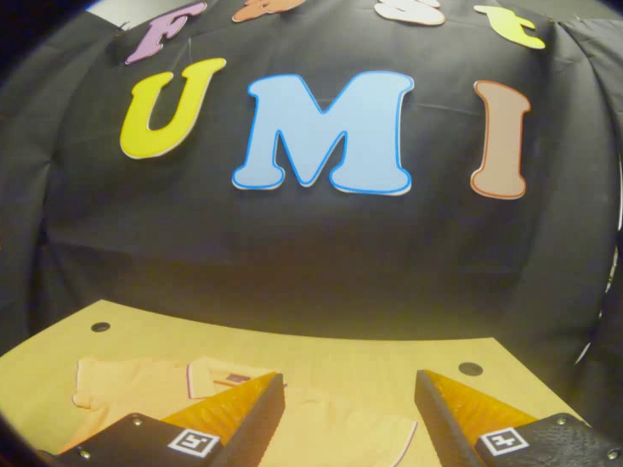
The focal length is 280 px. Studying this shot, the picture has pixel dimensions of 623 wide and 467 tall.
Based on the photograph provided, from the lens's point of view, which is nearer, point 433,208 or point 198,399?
point 198,399

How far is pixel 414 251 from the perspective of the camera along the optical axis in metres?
0.50

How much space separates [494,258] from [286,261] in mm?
441

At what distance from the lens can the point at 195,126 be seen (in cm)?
53.1

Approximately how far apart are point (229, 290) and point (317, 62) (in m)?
0.59

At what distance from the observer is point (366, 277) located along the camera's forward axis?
518mm

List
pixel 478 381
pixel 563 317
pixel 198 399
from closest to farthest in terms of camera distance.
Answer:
pixel 198 399
pixel 478 381
pixel 563 317

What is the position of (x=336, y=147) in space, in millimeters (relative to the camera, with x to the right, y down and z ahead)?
(41, -183, 483)

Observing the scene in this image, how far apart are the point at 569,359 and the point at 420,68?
0.89 m

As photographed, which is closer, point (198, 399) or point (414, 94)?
point (198, 399)

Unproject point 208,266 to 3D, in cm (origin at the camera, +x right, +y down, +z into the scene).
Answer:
(-22.3, 7.4, 55.2)

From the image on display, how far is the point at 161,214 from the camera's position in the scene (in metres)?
0.56

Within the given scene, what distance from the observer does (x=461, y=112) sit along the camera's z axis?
1.422 feet

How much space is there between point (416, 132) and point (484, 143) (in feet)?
0.48

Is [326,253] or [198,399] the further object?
[326,253]

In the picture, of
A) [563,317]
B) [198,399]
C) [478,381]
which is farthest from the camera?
[563,317]

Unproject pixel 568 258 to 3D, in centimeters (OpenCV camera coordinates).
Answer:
(59.7, 4.8, 42.2)

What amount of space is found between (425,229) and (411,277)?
0.369ft

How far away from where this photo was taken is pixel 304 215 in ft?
1.68

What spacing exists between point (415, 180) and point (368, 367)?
403 millimetres

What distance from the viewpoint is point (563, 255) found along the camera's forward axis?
42.7 centimetres

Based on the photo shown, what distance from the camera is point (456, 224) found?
47.9 cm

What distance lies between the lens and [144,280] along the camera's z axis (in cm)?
57.9
